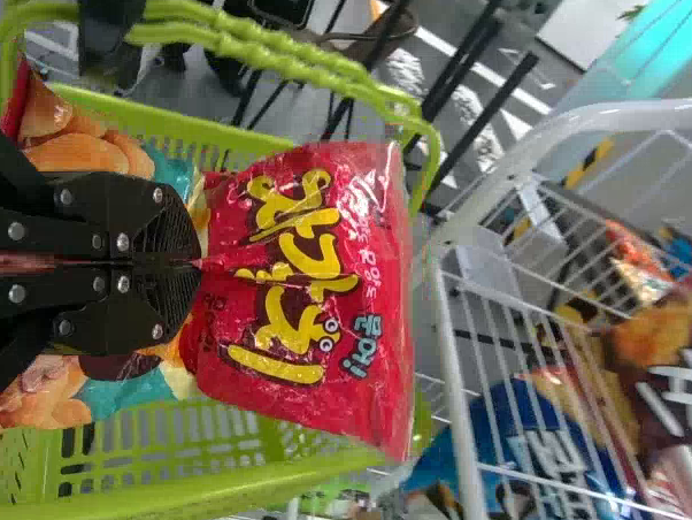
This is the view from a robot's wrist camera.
Operator: closer to camera: the surface at (190,243) or the surface at (605,446)?
Robot: The surface at (190,243).
Operator: how far away is the surface at (690,361) from the camera in this shot
Robot: 13.0 in.
Operator: Depth to the surface at (689,464), please.
Robot: 14.5 in.
Operator: Let me know the depth of the surface at (539,441).
Robot: 14.9 in.
Operator: How far off is the surface at (609,402) from whoever took this picture?
Robot: 14.7 in.
